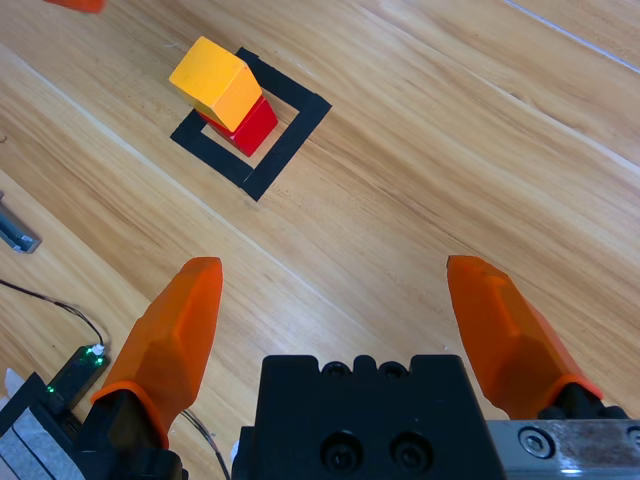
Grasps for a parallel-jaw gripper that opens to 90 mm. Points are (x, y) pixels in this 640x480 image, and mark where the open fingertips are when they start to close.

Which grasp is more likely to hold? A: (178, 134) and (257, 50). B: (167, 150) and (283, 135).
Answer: A

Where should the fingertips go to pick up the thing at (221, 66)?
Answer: [[198, 132], [247, 58]]

